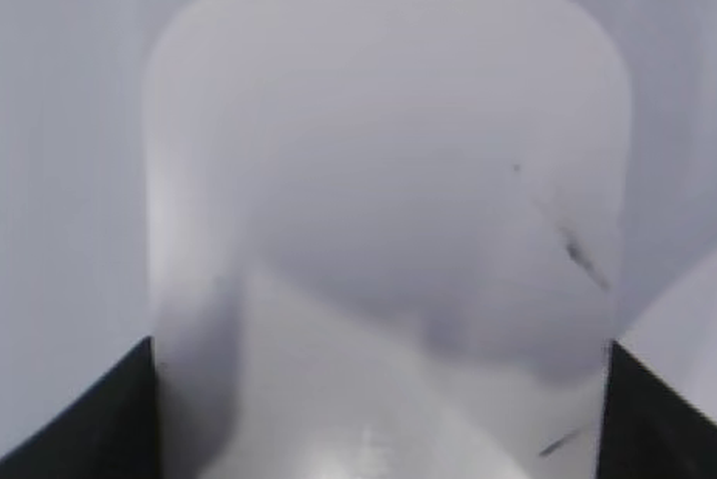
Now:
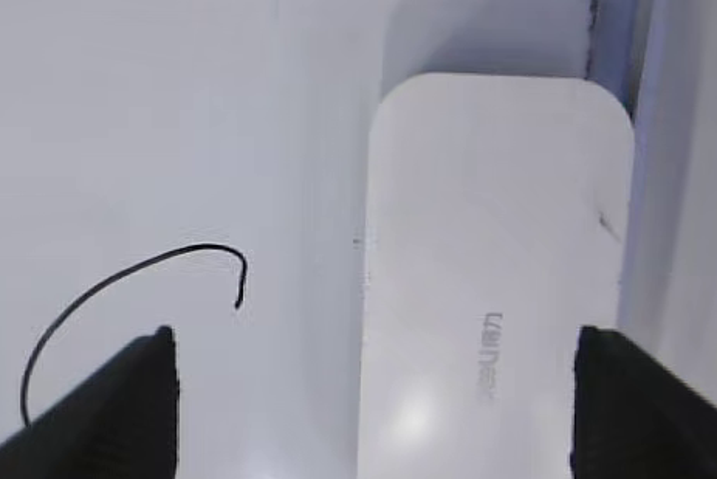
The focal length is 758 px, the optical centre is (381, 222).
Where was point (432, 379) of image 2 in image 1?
out of view
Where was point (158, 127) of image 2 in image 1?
out of view
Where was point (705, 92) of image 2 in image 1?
out of view
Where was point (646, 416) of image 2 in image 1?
on the gripper
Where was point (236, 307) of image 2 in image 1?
out of view
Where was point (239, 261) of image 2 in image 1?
out of view
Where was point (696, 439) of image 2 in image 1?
on the gripper
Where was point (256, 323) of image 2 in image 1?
out of view
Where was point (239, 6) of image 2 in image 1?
out of view
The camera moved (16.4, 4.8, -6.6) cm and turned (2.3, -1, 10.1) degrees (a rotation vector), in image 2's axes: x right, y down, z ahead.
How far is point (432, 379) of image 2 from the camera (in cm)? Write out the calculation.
Same point in image 1: out of view, so can't triangulate
Depth ≈ 18.0 cm
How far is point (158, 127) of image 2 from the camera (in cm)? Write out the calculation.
Same point in image 1: out of view, so can't triangulate
Depth ≈ 19.4 cm
